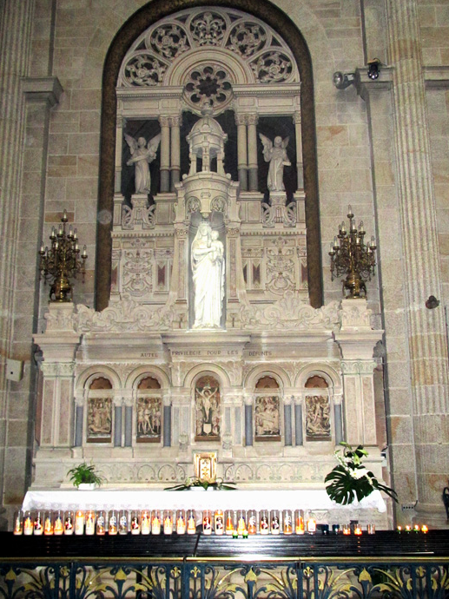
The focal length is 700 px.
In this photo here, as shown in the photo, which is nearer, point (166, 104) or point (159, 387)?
point (159, 387)

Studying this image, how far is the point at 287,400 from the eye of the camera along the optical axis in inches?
447

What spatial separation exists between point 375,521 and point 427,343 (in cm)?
303

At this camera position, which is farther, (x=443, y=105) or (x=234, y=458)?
(x=443, y=105)

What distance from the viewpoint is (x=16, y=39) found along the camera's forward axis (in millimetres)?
13381

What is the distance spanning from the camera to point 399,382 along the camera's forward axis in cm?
1168

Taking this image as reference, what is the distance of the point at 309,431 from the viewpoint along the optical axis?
446 inches

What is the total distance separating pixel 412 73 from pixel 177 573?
10.3 meters

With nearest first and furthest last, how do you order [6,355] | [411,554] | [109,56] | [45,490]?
[411,554] < [45,490] < [6,355] < [109,56]

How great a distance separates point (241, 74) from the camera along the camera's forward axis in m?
14.4

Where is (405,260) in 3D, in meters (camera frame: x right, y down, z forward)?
(3.11, -0.68, 12.03)

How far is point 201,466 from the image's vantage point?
1029cm

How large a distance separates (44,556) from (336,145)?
996 centimetres

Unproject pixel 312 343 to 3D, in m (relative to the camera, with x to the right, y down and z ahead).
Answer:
(1.43, 0.72, 11.39)

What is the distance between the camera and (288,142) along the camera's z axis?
14.3 metres

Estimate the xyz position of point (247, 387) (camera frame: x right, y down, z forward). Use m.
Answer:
(0.38, 1.44, 11.41)

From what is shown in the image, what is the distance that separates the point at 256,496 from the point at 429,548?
395 centimetres

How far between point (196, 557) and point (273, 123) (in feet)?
35.3

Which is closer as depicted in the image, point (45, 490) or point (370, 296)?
point (45, 490)

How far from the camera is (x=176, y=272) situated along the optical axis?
11.9 metres

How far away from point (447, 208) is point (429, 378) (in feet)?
10.3

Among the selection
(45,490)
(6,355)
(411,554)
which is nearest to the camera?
(411,554)

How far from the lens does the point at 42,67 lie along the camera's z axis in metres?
13.6
